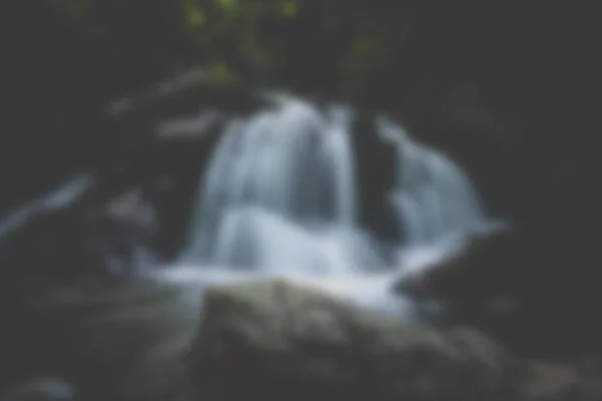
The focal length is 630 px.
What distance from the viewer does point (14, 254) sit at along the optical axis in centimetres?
755

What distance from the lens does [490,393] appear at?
11.4 feet

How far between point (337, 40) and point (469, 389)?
42.7 feet

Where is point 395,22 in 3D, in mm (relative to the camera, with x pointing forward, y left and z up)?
(13023, -1975, 3710)

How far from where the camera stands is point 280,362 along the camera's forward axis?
3.35 metres

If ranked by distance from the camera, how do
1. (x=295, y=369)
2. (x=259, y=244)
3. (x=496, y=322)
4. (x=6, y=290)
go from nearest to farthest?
(x=295, y=369) < (x=496, y=322) < (x=6, y=290) < (x=259, y=244)

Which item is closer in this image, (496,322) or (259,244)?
(496,322)

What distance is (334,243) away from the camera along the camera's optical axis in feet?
28.3

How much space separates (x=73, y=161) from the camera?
376 inches

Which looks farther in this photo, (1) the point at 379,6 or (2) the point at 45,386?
(1) the point at 379,6

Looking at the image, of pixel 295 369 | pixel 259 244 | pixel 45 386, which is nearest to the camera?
pixel 295 369

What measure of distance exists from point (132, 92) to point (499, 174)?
6.98 m

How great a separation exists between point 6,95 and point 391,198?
5.96m

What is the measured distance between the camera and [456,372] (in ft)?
11.5

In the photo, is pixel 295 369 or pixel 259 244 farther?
pixel 259 244

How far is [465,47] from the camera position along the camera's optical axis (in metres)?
12.1

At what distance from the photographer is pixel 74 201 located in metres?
8.34

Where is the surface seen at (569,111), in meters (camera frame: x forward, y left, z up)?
(9.95, -4.27, 1.41)

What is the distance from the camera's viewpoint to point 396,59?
13.6 m

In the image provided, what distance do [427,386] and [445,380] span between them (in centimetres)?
12

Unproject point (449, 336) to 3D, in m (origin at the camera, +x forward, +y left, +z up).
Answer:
(3.82, -0.91, -0.83)

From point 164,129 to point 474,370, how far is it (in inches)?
266

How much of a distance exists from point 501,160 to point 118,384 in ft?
23.8
